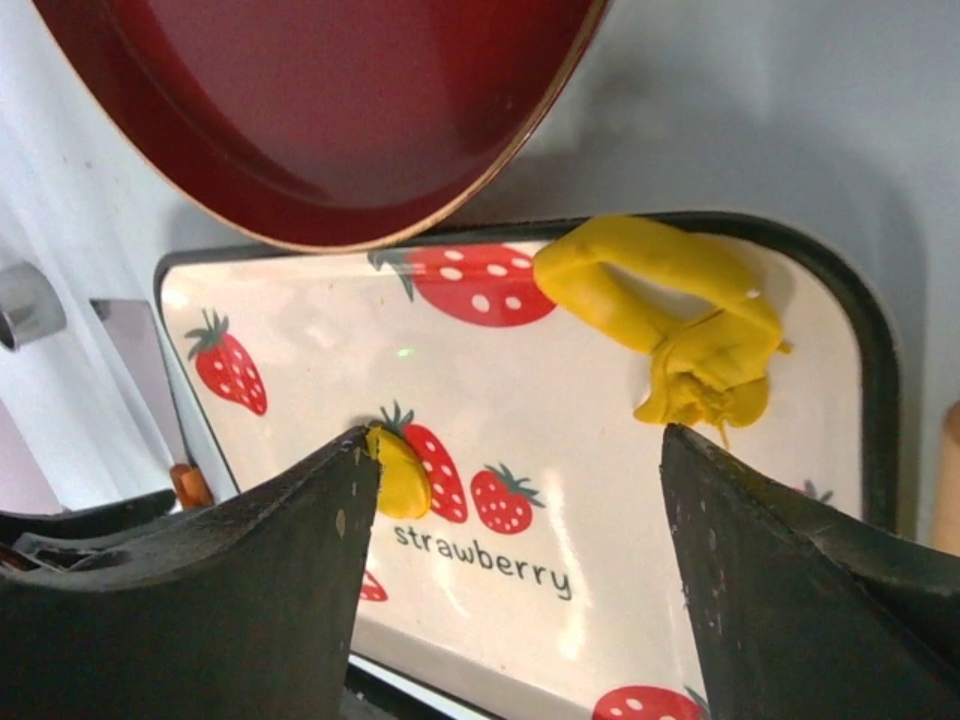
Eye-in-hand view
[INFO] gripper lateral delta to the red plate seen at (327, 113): Left by 72 millimetres.
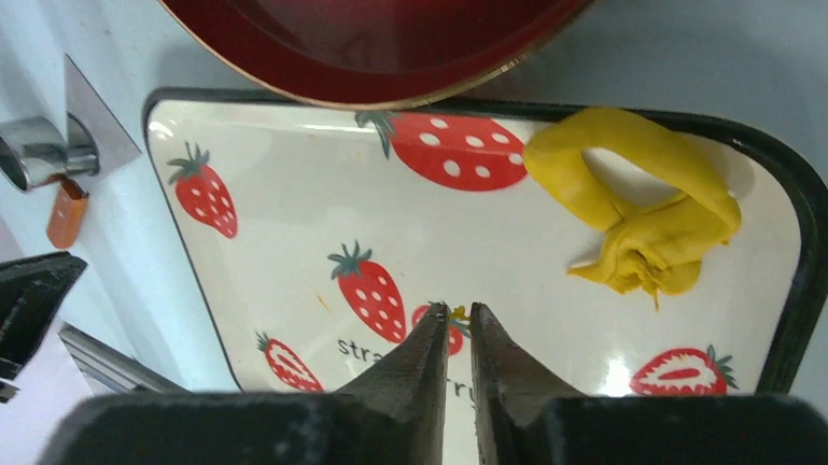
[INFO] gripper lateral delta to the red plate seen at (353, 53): Left by 45 millimetres.
